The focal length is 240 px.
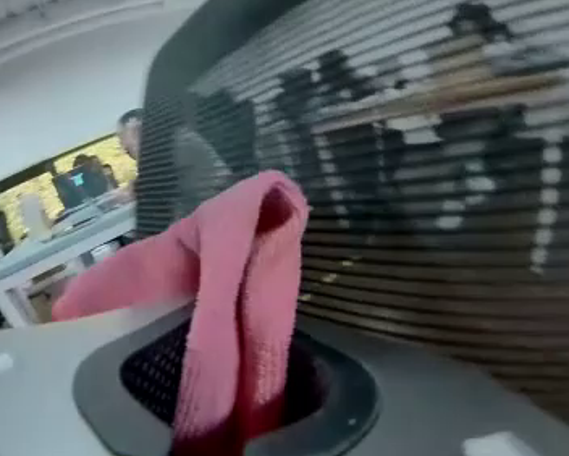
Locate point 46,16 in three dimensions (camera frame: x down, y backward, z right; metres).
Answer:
(-1.682, -0.928, -1.949)

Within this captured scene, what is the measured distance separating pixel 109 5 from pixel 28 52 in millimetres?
1317

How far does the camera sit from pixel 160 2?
5.017ft

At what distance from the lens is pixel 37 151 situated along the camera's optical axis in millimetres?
1799

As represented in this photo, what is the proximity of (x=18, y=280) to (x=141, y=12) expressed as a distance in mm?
2537

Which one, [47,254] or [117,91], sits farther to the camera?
[117,91]

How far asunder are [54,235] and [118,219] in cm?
29.0

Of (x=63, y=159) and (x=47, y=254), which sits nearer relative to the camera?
(x=47, y=254)

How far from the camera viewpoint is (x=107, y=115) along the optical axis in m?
2.143

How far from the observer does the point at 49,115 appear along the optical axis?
5.715ft

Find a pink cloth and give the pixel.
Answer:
(236, 278)

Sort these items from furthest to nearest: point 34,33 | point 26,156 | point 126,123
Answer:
1. point 26,156
2. point 34,33
3. point 126,123

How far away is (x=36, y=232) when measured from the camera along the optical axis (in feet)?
1.977

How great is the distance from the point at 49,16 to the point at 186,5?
141.9 cm

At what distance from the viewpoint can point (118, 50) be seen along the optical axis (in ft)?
6.324

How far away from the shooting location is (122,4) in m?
1.274

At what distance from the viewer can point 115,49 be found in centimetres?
189.9

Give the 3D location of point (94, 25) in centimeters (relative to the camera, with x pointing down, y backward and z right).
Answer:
(-180.9, -130.3, -170.1)
